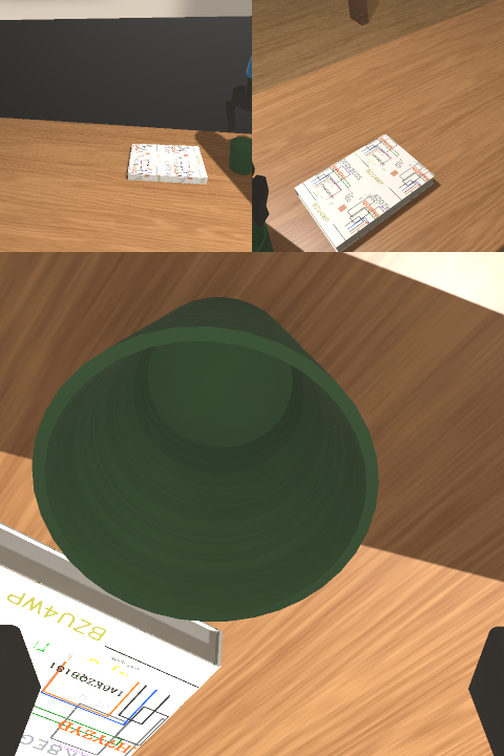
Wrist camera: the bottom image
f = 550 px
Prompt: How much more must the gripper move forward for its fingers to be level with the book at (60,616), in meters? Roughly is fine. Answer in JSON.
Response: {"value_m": 0.09}

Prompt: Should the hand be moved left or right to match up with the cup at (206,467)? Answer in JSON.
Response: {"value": "left"}

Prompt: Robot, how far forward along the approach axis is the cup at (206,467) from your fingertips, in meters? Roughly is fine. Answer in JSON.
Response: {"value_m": 0.10}

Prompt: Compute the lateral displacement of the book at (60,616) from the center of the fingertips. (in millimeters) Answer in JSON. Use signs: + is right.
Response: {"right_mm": -85}

